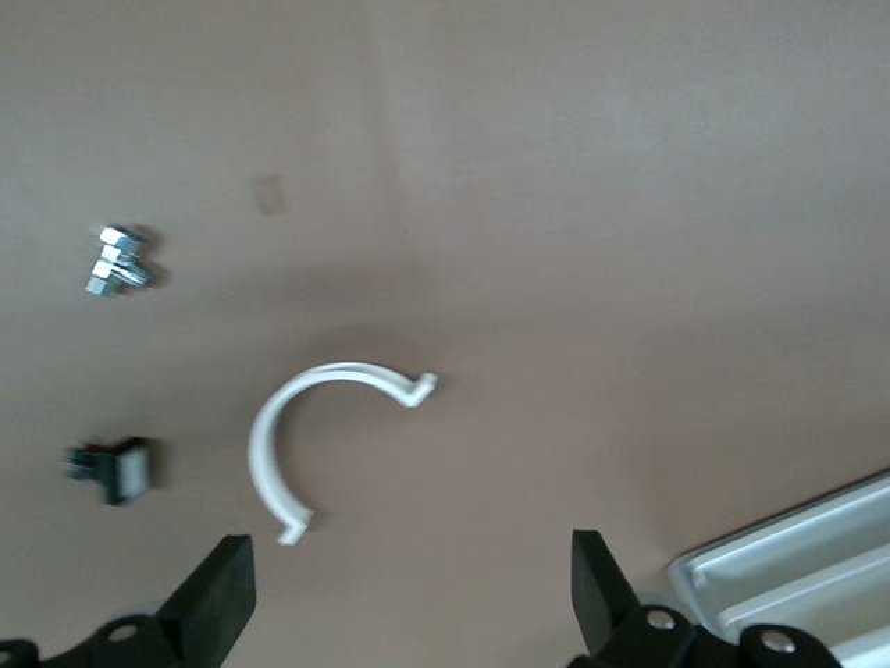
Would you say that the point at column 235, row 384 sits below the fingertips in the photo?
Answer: No
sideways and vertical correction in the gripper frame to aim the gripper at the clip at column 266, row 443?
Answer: Left by 14.6 centimeters and down by 5.1 centimeters
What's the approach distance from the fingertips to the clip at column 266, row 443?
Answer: 29.0 centimeters
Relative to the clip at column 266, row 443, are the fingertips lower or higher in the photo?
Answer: Lower
